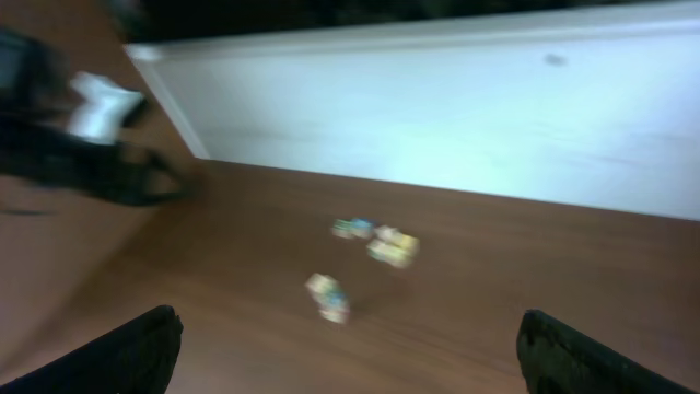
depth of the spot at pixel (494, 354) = 594 millimeters
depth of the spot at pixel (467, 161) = 814 millimeters
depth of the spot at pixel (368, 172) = 976 millimeters
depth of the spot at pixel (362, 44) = 711 millimeters
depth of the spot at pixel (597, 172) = 697 millimeters
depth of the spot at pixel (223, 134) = 1121 millimeters
